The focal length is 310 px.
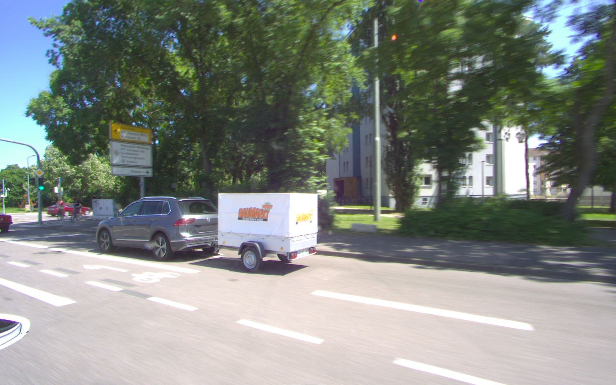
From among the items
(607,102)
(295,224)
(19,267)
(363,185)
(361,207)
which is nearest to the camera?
(295,224)

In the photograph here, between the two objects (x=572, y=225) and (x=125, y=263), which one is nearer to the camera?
(x=125, y=263)

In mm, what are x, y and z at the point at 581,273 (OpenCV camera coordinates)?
(5392, 1424, 6222)

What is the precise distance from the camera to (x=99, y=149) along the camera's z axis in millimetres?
24782

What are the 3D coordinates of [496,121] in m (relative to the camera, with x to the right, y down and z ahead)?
(7.88, -3.09, 13.19)

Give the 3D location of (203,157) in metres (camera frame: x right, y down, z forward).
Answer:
(-6.18, -2.34, 18.57)

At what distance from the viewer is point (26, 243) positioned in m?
11.6

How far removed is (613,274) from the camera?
6.05 meters

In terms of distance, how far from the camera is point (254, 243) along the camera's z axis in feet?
22.9

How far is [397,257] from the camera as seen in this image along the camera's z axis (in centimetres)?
807

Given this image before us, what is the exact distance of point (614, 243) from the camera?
9685mm

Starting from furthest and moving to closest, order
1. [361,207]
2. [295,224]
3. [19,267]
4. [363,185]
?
1. [363,185]
2. [361,207]
3. [19,267]
4. [295,224]

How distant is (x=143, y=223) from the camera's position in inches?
337

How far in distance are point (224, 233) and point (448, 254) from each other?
19.6 ft

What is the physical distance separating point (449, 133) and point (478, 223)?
300cm

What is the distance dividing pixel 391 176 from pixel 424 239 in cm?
1687

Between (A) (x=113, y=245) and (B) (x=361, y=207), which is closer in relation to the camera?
(A) (x=113, y=245)

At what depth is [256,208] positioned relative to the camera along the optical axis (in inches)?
276

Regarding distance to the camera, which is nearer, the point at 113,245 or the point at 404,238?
the point at 113,245

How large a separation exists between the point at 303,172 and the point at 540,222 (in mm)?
10152

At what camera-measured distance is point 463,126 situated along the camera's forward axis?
1022 cm

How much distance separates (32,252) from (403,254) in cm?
1077

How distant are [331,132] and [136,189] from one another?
1388 cm
